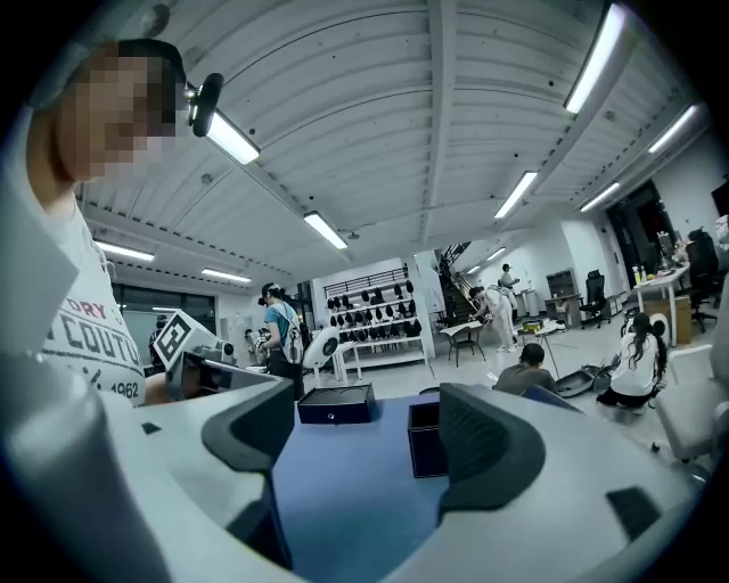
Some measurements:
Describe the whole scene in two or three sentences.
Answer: A gripper's jaws reach over a blue surface holding dark boxes, with a person in a printed white shirt standing to the left. Behind them is a large, bright room where several people are standing, bending or sitting low down. There are also shelves of dark items, office chairs, desks and a staircase.
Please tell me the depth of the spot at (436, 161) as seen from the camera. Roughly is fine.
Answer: 5 ft.
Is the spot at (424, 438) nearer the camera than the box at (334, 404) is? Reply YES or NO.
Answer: YES.
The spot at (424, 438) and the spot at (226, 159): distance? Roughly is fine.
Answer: 7 ft.
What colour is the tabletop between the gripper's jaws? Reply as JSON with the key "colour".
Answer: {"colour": "blue"}
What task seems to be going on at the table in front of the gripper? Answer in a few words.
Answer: Handling dark boxes
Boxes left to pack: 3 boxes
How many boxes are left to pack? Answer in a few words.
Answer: 3 boxes
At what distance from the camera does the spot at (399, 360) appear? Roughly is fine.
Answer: 12 ft.
